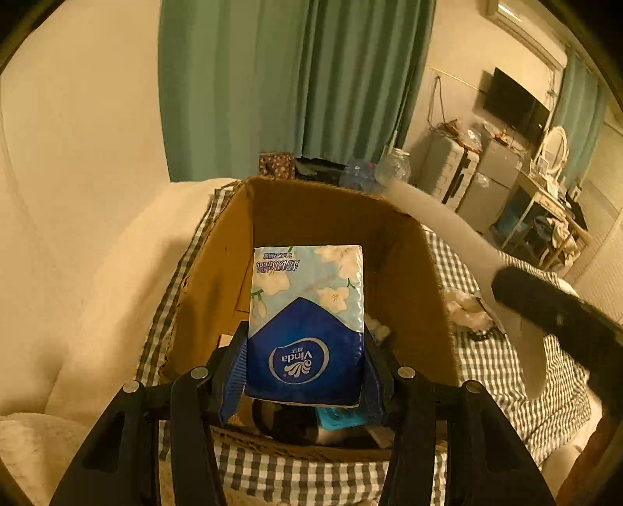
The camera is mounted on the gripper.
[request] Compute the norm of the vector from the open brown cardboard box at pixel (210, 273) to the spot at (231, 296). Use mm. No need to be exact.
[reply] 78 millimetres
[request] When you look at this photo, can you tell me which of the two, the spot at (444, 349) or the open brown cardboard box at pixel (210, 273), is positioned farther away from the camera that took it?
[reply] The open brown cardboard box at pixel (210, 273), I'd say.
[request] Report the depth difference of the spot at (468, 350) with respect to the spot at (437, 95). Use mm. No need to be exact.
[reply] Estimated -941 millimetres.
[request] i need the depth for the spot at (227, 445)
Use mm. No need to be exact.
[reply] 198 millimetres.
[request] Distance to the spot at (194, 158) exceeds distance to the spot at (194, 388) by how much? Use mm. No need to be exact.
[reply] Looks like 544 millimetres.
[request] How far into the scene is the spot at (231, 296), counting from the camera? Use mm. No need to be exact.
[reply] Its depth is about 281 millimetres.
